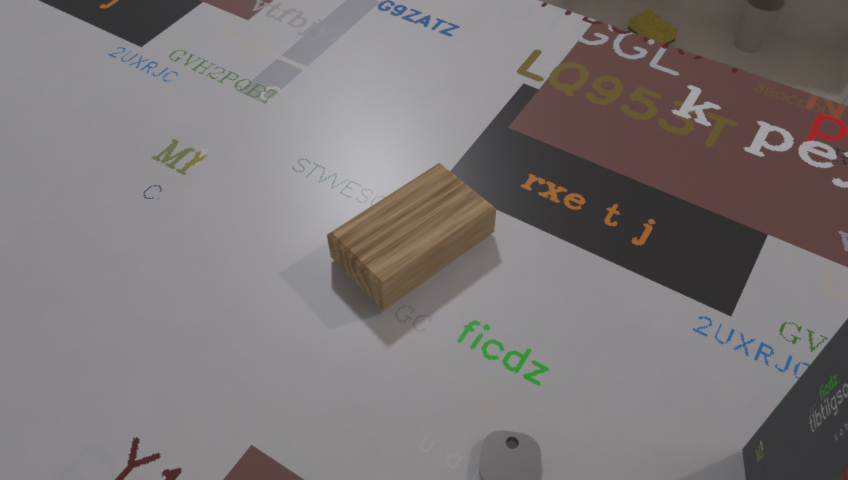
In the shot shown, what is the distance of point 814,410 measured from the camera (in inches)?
7.18

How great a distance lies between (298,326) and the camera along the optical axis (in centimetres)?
25.9

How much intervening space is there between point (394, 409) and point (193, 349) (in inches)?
2.84

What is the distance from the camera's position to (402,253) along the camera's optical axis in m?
0.258

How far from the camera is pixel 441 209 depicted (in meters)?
0.270

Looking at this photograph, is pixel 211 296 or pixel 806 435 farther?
pixel 211 296

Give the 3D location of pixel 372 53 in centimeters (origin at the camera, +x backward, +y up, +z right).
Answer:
(-35.1, 8.7, -2.4)

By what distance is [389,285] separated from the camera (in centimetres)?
25.3

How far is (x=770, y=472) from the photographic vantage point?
0.205m

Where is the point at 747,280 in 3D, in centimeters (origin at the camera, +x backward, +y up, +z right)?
(-26.9, -1.5, 11.6)

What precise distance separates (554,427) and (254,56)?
221 millimetres

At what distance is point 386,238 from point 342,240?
1.5 cm

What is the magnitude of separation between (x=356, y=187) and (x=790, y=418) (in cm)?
17.4

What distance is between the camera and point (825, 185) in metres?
0.297

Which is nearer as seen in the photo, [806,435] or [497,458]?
[806,435]

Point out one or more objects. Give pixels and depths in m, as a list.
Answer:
- block [411, 234]: 0.263 m

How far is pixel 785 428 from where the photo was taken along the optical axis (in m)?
0.198

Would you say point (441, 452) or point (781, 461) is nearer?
point (781, 461)
